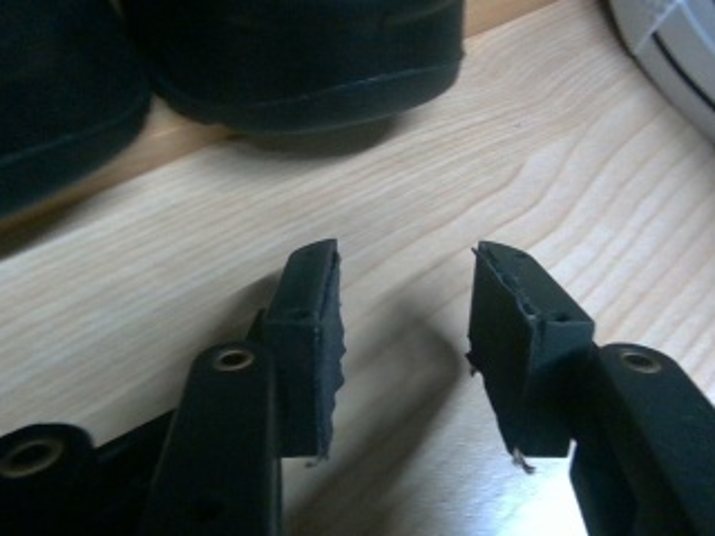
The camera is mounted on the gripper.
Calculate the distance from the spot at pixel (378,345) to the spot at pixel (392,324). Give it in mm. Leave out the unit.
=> 6
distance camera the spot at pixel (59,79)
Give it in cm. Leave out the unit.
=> 8.3
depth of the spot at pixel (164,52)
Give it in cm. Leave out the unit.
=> 10.7
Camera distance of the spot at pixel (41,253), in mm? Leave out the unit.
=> 107
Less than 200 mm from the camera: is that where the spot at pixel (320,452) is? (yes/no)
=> yes
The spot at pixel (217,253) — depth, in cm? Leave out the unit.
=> 11.5
